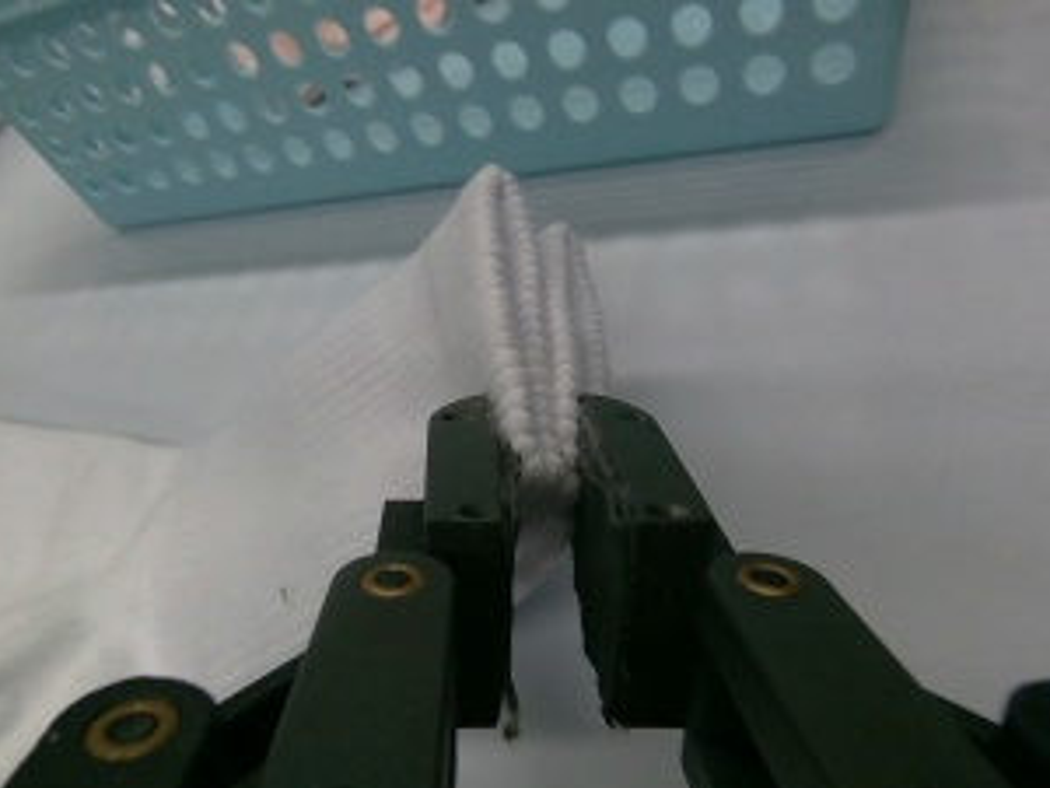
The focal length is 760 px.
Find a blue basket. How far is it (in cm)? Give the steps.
Location: (201, 106)
Endpoints: (5, 113), (887, 113)
Apparent size = 887 − 5 = 882 px
Real size ≈ 26.2 cm
Distance from the camera = focal length × real size ÷ apparent size = 760 × 26.2 ÷ 882 = 22.6 cm
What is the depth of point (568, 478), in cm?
9.6
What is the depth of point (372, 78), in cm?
20.5
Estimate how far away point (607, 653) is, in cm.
8.1
